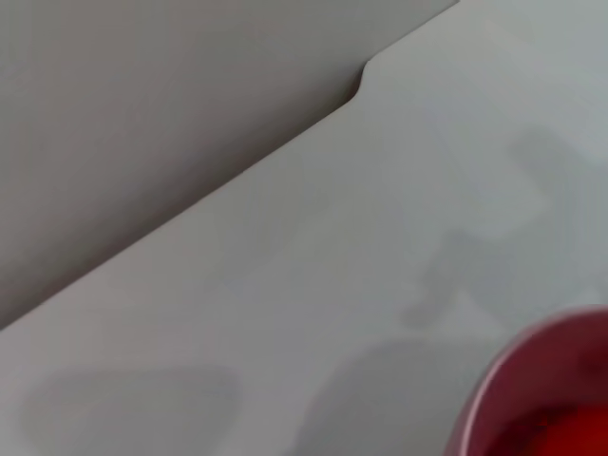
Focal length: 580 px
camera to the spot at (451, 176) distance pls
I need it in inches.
roughly 16.0 in
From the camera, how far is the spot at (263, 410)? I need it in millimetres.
roughly 299 mm
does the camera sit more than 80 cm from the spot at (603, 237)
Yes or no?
no
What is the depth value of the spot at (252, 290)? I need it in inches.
roughly 13.4 in
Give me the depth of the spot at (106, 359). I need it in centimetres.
roughly 31.0 cm
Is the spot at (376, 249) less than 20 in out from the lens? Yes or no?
yes
